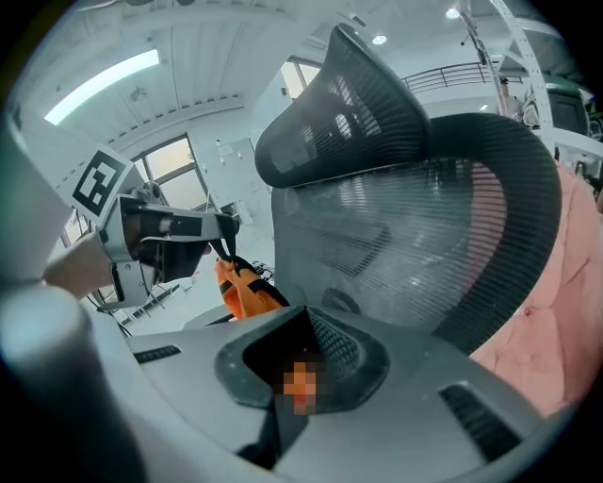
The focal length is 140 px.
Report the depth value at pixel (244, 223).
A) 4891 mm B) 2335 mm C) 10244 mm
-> B)
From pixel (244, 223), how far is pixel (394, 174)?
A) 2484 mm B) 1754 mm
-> A)
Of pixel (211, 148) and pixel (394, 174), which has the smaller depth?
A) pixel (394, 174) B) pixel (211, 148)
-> A)
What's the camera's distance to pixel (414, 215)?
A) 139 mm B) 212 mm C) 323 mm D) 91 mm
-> A)
